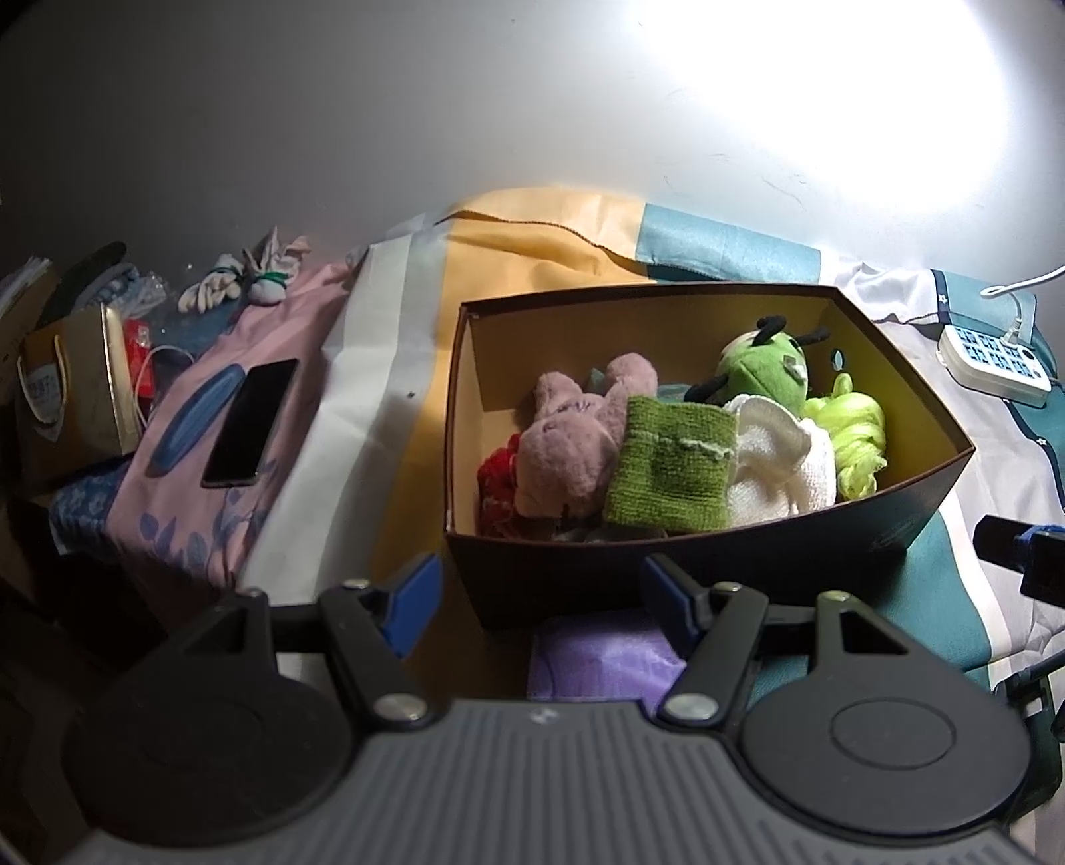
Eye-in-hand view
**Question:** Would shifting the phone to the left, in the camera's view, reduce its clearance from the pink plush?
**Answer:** no

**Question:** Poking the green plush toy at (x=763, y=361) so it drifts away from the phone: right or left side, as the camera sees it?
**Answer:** left

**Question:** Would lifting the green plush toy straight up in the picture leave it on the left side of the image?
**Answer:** no

